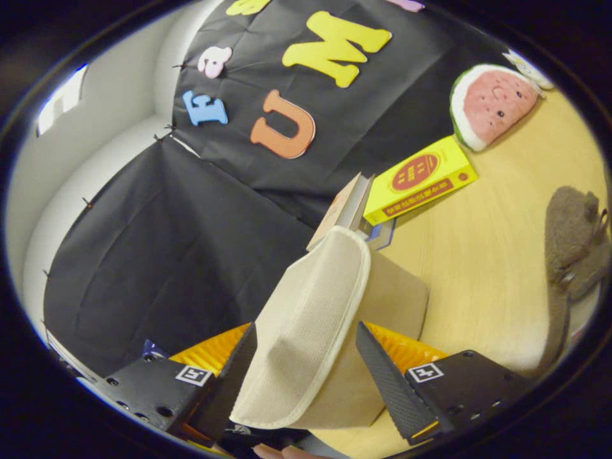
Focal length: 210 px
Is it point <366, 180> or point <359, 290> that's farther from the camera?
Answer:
Depth comparison of point <366, 180> and point <359, 290>: the farther is point <366, 180>.
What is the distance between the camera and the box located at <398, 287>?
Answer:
The box located at <398, 287> lies at roughly 0.195 metres from the camera.
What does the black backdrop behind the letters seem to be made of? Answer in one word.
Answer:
Fabric
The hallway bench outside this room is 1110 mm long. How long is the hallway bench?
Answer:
The hallway bench is 1110 mm long.
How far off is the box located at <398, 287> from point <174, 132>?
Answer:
The Euclidean distance from point <174, 132> to the box located at <398, 287> measures 1.729 metres.
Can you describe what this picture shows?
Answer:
A fisheye view shows a two-jawed gripper at a beige fabric-like container on a wooden surface, with a yellow box, a plush watermelon slice and a dark backdrop with colourful letters around it.
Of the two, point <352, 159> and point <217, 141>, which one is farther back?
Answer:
In this photo, of point <352, 159> and point <217, 141>, the more distant one is point <217, 141>.
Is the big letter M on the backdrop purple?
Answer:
No, the big letter M is yellow.
